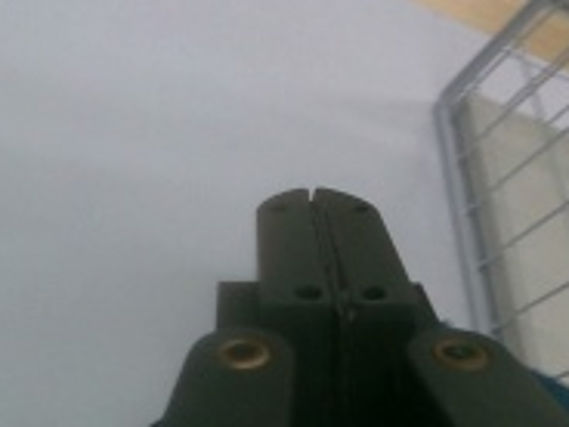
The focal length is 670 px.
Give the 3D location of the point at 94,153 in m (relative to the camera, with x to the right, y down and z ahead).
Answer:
(-0.061, -0.019, 0.212)

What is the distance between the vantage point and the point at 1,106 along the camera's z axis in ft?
0.674

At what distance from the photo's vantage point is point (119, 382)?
0.577 feet

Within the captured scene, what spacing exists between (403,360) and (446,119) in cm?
24.0

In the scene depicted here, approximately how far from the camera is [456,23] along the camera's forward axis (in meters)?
0.362

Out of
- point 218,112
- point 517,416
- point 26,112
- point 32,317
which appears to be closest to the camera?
point 517,416

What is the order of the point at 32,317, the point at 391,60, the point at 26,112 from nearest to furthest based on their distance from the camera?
the point at 32,317 < the point at 26,112 < the point at 391,60

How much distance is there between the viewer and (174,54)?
25.1 centimetres

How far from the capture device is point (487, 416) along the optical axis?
64 mm

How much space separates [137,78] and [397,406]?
185mm

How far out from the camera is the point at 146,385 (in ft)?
0.586

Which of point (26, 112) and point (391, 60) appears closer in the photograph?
point (26, 112)

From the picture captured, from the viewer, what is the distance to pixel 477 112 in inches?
11.56

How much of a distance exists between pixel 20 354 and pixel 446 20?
0.919 feet

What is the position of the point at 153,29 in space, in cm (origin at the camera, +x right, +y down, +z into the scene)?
(-5.1, -7.1, 25.4)

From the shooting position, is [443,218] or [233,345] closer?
[233,345]

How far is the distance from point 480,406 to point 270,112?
20.1cm

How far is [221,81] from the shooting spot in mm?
254

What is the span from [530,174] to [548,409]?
237mm

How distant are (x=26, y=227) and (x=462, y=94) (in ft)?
0.641

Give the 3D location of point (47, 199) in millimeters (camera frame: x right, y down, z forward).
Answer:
(-70, -4, 196)

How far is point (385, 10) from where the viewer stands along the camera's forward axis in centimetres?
33.5

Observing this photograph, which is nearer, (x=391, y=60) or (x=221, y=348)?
(x=221, y=348)
